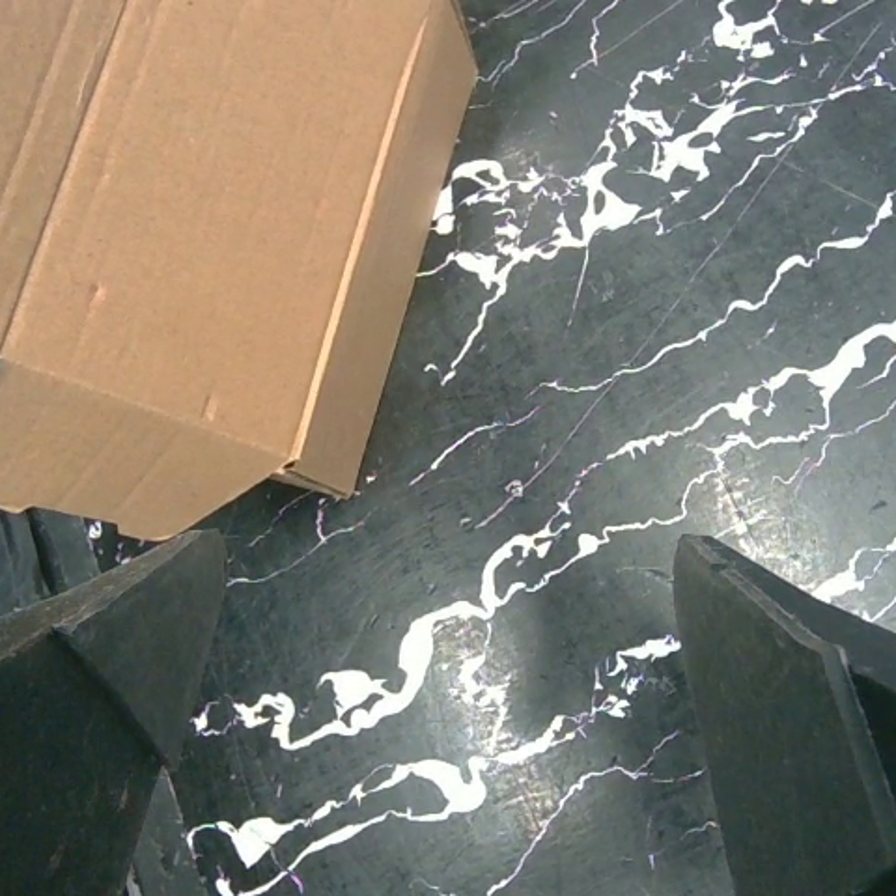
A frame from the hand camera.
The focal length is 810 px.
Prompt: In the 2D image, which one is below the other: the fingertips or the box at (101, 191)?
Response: The fingertips.

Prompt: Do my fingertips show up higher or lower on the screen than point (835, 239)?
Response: Lower.

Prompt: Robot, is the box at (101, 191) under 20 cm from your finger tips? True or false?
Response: True.

